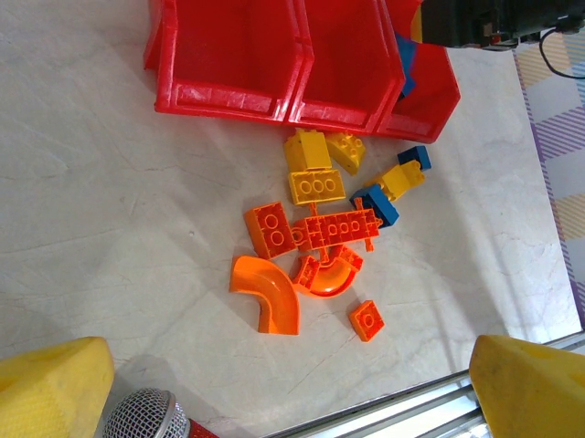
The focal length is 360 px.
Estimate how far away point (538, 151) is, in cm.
79.0
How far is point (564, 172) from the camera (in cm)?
74.7
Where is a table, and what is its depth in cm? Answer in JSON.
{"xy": [91, 201], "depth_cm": 27.1}
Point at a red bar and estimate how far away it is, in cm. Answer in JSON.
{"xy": [146, 415], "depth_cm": 21.9}
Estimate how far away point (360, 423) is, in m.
0.356
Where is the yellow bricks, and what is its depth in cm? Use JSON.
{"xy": [316, 185], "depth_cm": 37.0}
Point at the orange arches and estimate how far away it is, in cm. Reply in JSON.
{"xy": [268, 294], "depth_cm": 31.9}
